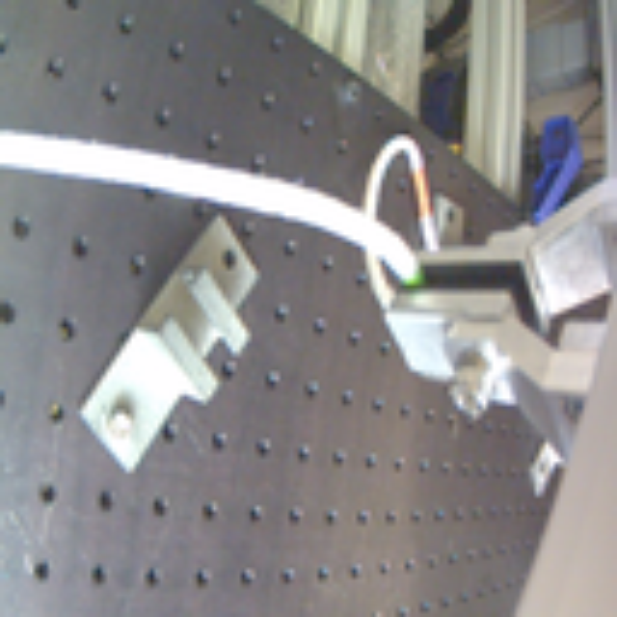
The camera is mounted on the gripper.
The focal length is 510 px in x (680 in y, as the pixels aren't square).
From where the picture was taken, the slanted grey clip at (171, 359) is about 18.8cm away.
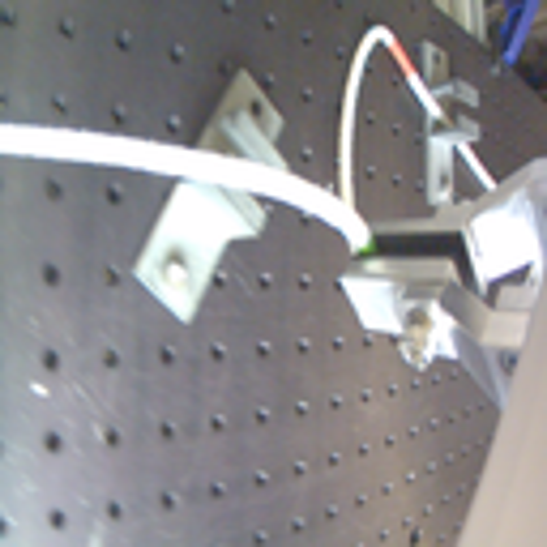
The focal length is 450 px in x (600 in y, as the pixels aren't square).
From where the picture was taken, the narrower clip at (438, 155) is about 29.4cm away.
